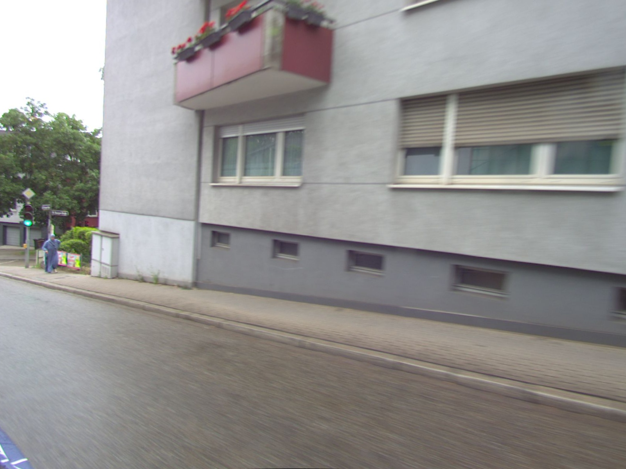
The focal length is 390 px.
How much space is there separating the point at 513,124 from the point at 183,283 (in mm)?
8284

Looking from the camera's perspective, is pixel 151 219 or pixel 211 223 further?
pixel 151 219

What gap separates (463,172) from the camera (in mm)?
5968

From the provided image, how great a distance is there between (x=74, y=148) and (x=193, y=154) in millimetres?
25776

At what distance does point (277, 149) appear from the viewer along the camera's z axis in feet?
28.0

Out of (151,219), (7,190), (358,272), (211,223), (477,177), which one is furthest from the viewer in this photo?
(7,190)

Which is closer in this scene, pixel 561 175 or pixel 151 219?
pixel 561 175

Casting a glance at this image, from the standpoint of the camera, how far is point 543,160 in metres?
5.34

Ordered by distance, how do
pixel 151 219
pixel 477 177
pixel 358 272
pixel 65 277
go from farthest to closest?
1. pixel 65 277
2. pixel 151 219
3. pixel 358 272
4. pixel 477 177

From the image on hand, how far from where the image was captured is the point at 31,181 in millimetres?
34465

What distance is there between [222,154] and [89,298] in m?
4.93

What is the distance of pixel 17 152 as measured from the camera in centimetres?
2976

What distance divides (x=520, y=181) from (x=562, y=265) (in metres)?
1.21

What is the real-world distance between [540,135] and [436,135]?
1.41 m

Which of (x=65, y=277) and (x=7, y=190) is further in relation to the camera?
(x=7, y=190)

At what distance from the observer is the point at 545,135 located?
17.3ft

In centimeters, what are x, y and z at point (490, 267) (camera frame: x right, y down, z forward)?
(258, 46, 579)

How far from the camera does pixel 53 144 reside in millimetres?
29584

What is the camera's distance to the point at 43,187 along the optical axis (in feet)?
96.8

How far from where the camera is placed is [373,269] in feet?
23.1

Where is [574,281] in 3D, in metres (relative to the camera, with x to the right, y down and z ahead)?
(3.26, 0.58, 5.03)

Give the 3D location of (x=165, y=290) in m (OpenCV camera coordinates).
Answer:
(-3.77, 1.38, 9.82)

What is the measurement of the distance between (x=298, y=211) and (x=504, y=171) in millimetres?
3704
